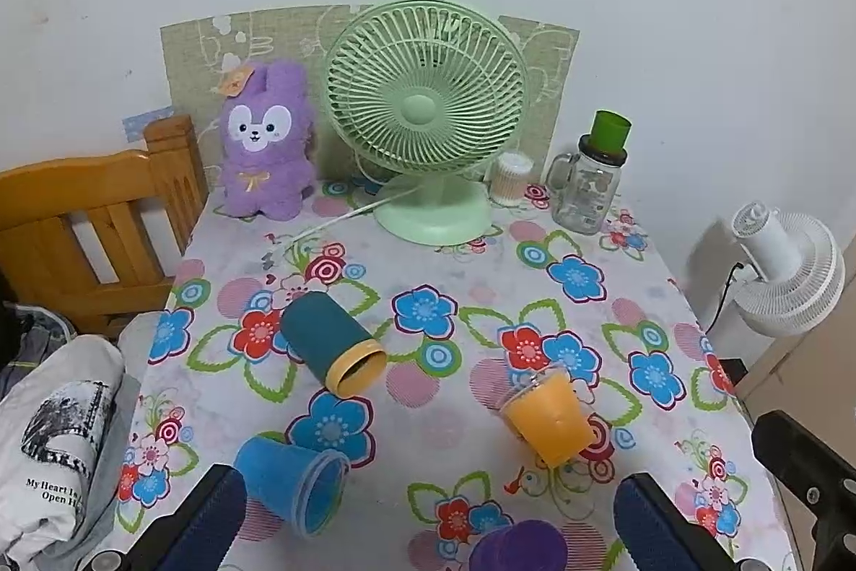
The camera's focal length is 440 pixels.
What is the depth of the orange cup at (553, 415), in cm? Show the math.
Physical span ≈ 6.0 cm
Edge pixels: (525, 440), (576, 397)
Apparent span = √((576 - 525)² + (440 - 397)²) = 67 px
Distance = focal length × physical span / apparent span = 440 × 6.0 / 67 = 39.4 cm
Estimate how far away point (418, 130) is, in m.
0.416
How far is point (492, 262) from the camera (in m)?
0.581
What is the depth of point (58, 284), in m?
0.687
